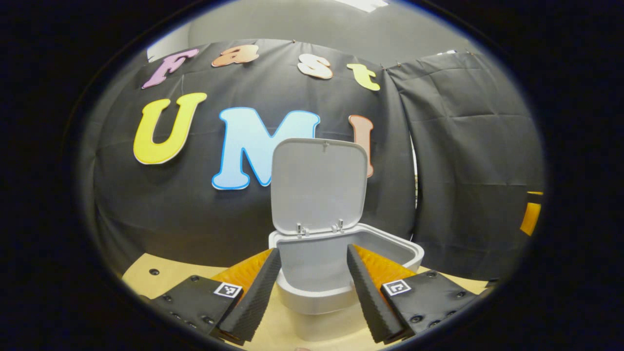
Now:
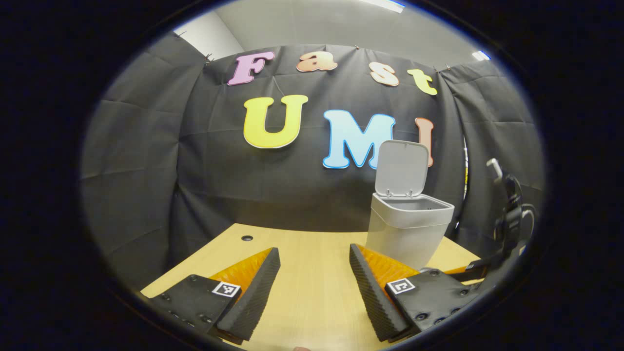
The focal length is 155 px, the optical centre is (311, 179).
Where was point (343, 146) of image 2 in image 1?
[241, 157]
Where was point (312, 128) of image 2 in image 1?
[206, 135]
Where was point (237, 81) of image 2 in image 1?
[150, 83]
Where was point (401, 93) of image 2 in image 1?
[333, 87]
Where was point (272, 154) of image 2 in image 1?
[161, 172]
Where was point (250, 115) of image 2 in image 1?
[144, 122]
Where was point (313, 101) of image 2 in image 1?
[213, 99]
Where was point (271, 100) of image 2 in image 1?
[167, 102]
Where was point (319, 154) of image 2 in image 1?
[210, 170]
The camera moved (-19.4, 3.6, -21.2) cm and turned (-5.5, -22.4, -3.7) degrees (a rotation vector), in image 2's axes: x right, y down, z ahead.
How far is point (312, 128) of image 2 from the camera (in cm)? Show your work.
In image 1: (206, 135)
Lens distortion: too large to triangulate
Estimated depth ≈ 76.7 cm
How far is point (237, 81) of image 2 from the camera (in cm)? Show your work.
In image 1: (150, 83)
Lens distortion: too large to triangulate
Estimated depth ≈ 75.0 cm
